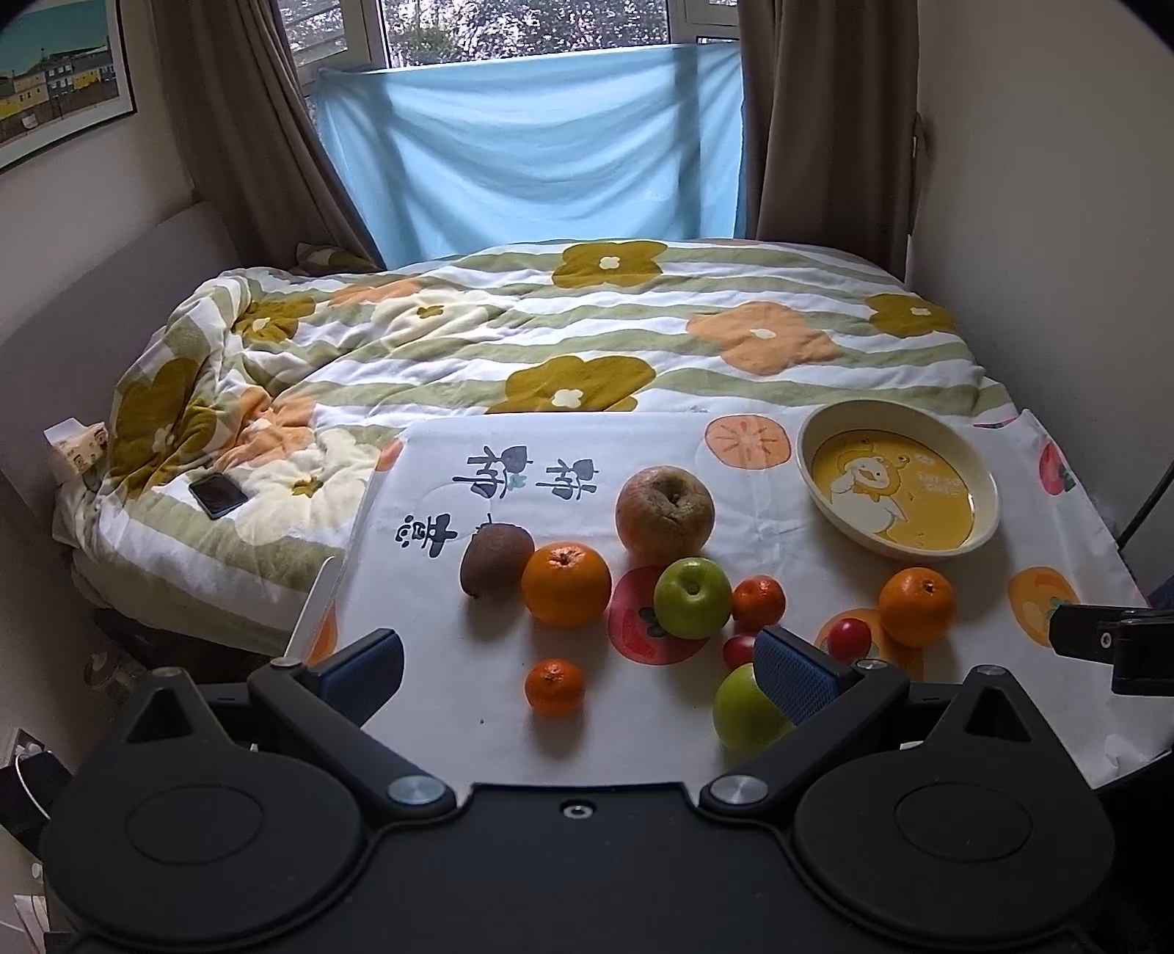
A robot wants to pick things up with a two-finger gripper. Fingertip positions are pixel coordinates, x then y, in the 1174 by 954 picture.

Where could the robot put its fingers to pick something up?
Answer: [[867, 587], [958, 625]]

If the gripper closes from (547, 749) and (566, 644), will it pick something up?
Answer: Yes

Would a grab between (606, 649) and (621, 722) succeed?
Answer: No

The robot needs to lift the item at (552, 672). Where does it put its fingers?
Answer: [[513, 706], [600, 682]]

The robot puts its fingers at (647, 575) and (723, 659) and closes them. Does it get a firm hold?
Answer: Yes

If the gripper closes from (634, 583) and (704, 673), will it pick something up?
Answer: No

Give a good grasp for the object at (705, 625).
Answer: [[639, 603], [744, 616]]

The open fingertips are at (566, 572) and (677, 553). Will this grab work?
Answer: No

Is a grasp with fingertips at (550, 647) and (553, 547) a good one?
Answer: Yes

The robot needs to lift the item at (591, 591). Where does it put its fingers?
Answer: [[511, 602], [627, 583]]

